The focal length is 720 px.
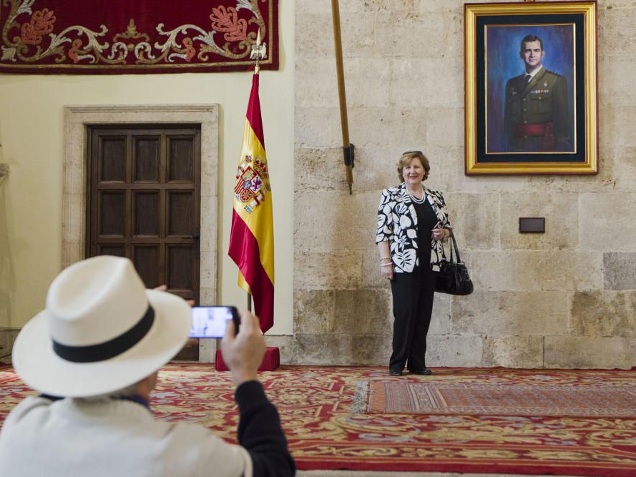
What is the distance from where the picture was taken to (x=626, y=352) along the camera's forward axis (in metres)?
6.16

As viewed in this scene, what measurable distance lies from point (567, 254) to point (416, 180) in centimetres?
172

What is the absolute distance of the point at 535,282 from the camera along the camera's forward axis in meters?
6.25

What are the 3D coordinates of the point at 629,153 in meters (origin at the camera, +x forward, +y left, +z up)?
(6.27, -2.72, 0.74)

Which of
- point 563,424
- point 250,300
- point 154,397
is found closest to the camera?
point 563,424

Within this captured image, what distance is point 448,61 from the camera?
643 centimetres

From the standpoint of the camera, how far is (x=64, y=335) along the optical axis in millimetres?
1118

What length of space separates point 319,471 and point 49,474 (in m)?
1.55

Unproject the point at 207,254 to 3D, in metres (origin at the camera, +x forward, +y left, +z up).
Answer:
(6.55, 1.00, -0.15)

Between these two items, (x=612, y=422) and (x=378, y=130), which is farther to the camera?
(x=378, y=130)

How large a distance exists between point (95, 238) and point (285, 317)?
76.2 inches

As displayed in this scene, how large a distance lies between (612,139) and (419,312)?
7.99 feet

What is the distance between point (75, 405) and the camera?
3.71 ft

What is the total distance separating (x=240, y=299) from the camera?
6.58 metres

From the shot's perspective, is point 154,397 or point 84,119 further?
point 84,119

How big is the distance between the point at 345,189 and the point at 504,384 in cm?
233

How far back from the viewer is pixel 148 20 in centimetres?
669

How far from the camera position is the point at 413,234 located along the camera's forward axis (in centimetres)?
540

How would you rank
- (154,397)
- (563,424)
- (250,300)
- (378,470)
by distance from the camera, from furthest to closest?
(250,300) → (154,397) → (563,424) → (378,470)

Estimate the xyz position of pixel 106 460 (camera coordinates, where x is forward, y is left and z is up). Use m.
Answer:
(1.08, 0.31, -0.33)

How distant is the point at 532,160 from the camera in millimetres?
6306

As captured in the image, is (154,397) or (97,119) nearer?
(154,397)

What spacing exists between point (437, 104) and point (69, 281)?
562 centimetres
